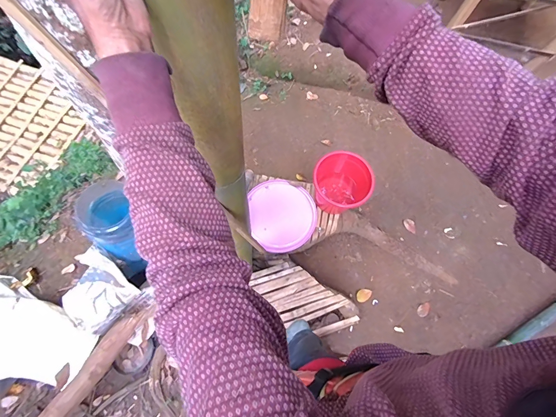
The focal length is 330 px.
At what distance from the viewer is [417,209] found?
2.06 metres

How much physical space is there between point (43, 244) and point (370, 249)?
6.673 ft

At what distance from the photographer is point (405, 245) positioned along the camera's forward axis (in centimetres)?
195.5

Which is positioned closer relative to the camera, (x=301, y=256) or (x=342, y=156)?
(x=342, y=156)

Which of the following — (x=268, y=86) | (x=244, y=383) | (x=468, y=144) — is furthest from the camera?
(x=268, y=86)

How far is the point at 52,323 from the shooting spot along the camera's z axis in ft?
5.57

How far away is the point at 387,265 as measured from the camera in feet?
6.32

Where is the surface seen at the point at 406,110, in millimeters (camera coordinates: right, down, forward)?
(119, -91, 307)

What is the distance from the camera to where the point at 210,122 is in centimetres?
52.2

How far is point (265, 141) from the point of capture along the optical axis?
2.28 metres

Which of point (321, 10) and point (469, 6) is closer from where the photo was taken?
point (321, 10)

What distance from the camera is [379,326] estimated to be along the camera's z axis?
183.2 centimetres

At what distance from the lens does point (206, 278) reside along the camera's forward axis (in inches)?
10.54

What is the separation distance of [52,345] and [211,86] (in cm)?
183.2

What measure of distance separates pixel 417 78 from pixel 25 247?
2.58 metres

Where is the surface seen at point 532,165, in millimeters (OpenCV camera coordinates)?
(203, -34, 264)

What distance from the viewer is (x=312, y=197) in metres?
1.78

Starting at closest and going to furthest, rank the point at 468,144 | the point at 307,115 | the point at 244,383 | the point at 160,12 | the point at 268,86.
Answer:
the point at 244,383 < the point at 468,144 < the point at 160,12 < the point at 307,115 < the point at 268,86

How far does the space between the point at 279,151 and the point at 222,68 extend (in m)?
1.83

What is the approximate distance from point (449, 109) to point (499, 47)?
2.67 meters

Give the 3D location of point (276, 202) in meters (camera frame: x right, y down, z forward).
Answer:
(-0.009, -0.029, 1.750)

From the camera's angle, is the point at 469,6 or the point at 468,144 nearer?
the point at 468,144

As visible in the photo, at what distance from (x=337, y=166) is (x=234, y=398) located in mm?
1512
